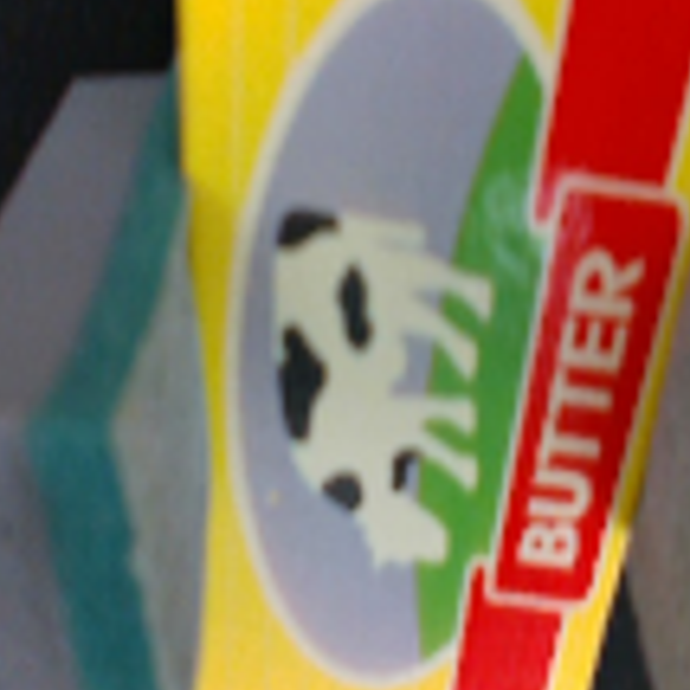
How far is the spot at pixel [493, 16] from the yellow box located at [390, 312]? Roughly is fine. 20 mm
I'd like the distance from the camera to the yellow box located at [390, 312]. Roughly is fine. 69 mm
Looking at this photo, what's the depth of the spot at pixel [493, 16]? Roughly is fine. 60 mm
Tell me the distance between the camera and the spot at pixel [467, 383]. Roughly is fine. 72 mm
Please tell me the depth of the spot at pixel [499, 390] as seen from the camera. Roughly is fine. 72 mm
What's the range from the camera to the spot at pixel [332, 190]? Roughly is fine. 65 mm
Report the depth value at the spot at pixel [261, 248]. Roughly is fine. 67 mm
Estimate the distance from the camera to the spot at pixel [377, 486]. Roughly is fine. 76 mm
